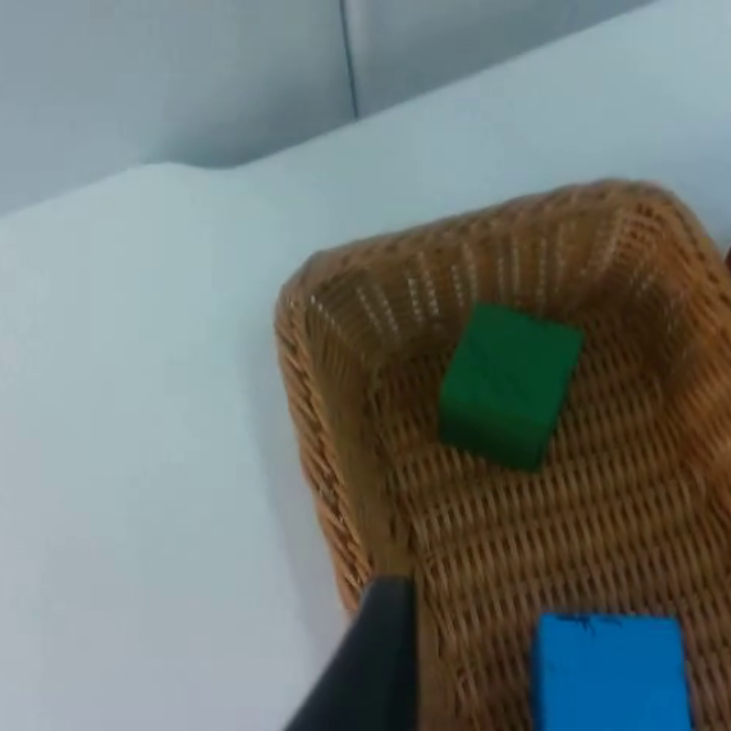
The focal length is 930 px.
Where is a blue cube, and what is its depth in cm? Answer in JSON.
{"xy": [606, 670], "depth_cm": 33.4}
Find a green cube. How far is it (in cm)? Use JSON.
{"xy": [512, 364], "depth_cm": 39.3}
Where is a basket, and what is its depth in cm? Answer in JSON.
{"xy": [689, 495], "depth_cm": 41.6}
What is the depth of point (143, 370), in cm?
47.8
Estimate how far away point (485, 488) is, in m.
0.423
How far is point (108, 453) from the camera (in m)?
0.457
